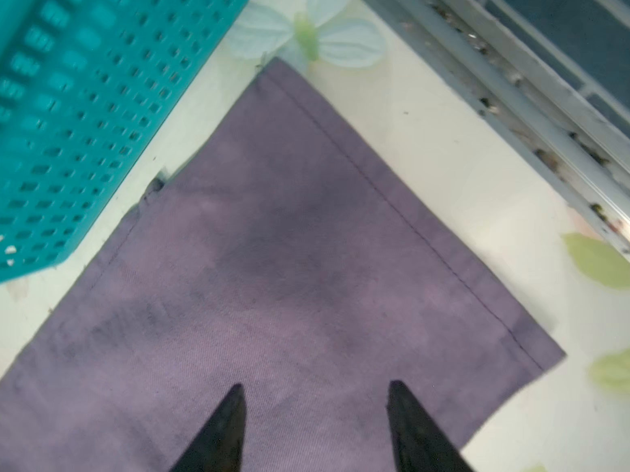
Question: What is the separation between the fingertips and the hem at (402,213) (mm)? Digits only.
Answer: 105

